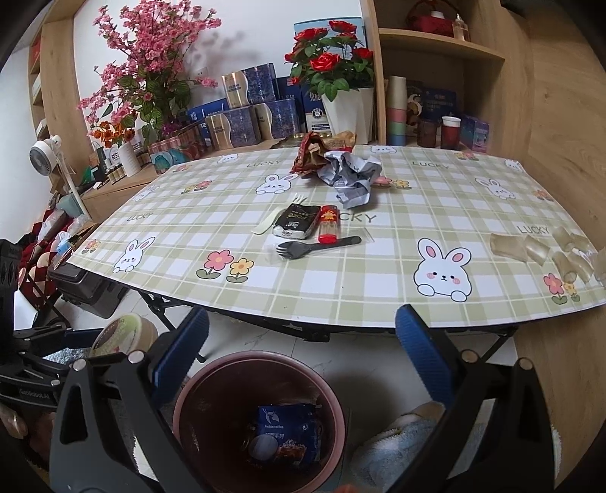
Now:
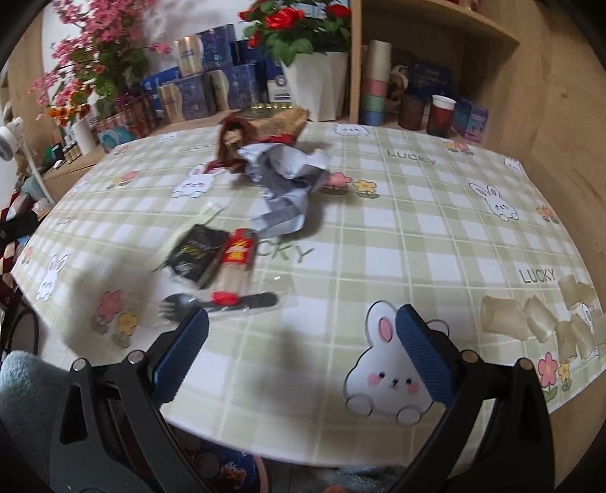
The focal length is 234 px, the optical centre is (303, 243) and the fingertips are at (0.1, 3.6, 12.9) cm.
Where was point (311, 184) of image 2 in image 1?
[369, 177]
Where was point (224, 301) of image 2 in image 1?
[328, 241]
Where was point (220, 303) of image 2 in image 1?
[325, 242]
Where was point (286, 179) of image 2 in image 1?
[355, 173]
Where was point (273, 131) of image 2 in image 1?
[340, 145]
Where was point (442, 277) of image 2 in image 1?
[460, 227]
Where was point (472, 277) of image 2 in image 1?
[480, 227]
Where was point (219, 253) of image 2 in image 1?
[316, 217]
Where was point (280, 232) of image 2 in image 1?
[355, 204]
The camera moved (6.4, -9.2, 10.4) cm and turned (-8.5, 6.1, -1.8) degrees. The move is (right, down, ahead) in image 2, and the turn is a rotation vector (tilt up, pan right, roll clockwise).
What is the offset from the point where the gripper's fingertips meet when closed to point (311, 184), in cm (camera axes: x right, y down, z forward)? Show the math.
Same point in image 1: (369, 177)
Lens distortion: too large to triangulate
Depth ≈ 23.1 cm
Right of the camera = (x − centre x) × depth ÷ focal length = (311 − 303) × 23.1 ÷ 234 = 0.8 cm
Down from the camera = (y − centre y) × depth ÷ focal length = (184 − 243) × 23.1 ÷ 234 = -5.8 cm
Offset = (right, down, depth) − fingertips = (0.8, -5.8, 23.1) − (0.1, 3.6, 12.9) = (0.7, -9.4, 10.2) cm
Between the fingers? no
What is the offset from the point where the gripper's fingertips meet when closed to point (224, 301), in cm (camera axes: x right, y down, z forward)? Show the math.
Same point in image 1: (328, 241)
Lens distortion: small
With the camera's turn undone = (328, 241) rotated by (8.5, -6.1, 1.8) degrees = (304, 206)
Parallax in y = 206 − 301 = -95 px
Pixels from centre = 206 − 243 = -37 px
Depth = (focal length × move down − pixels from centre × move ahead) ÷ parallax = (234 × (-9.2) − (-37) × 10.4) ÷ (-95) = (-2152.8 − (-384.8)) ÷ (-95) = -1768 ÷ (-95) = 18.6 cm
Right of the camera ≈ -6.7 cm
Down from the camera ≈ 4.8 cm
Offset = (right, down, depth) − fingertips = (-6.7, 4.8, 18.6) − (0.1, 3.6, 12.9) = (-6.8, 1.2, 5.7) cm
Between the fingers? no
